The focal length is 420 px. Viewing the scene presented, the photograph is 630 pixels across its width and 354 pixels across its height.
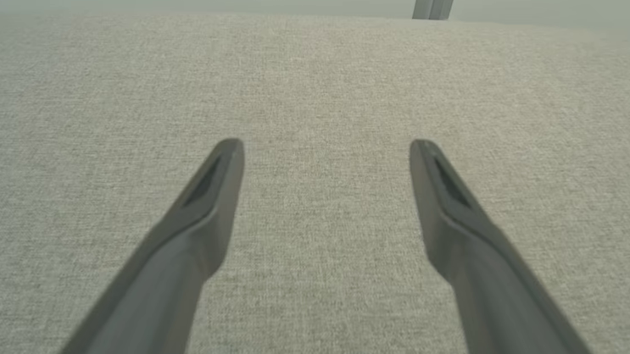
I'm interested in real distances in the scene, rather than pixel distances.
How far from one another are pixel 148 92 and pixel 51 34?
133 millimetres

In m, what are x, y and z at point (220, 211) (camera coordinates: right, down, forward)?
(-0.020, 0.007, 0.091)

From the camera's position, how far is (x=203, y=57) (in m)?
0.302

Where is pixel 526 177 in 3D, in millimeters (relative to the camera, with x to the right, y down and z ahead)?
(115, 0, 228)

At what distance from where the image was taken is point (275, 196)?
8.12 inches

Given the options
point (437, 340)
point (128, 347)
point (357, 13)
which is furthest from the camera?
point (357, 13)

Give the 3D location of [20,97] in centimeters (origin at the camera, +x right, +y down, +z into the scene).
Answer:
(-18.1, -4.9, 25.1)

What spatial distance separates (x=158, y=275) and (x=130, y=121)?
0.619 feet

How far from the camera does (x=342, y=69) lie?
29.7cm

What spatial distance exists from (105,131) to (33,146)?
36mm

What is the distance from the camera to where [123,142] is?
22.6cm

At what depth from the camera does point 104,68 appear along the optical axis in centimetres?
28.1

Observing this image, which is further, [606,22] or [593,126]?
[606,22]

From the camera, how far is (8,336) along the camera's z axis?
154mm

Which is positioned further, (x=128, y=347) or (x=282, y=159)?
(x=282, y=159)

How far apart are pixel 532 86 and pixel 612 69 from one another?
3.91 inches

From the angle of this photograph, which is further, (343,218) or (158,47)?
(158,47)

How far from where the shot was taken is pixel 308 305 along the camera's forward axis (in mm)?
171

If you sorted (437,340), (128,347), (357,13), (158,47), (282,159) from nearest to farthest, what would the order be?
(128,347), (437,340), (282,159), (158,47), (357,13)

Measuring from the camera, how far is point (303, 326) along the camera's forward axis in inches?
6.50

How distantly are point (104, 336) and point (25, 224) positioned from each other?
0.511 feet

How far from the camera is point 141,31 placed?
1.084 feet

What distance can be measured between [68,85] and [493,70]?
0.299 m
